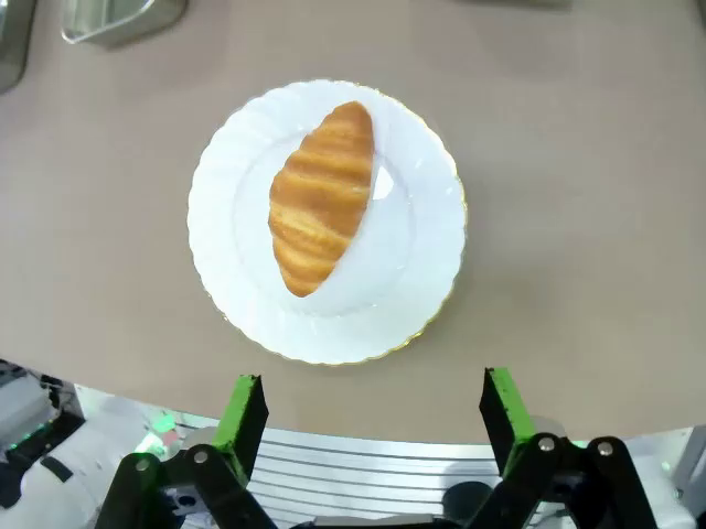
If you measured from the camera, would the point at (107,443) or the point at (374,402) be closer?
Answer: point at (374,402)
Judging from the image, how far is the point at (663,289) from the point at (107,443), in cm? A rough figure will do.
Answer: 72
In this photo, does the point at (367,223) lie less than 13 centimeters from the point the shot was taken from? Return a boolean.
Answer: False
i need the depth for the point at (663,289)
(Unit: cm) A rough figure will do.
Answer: 26
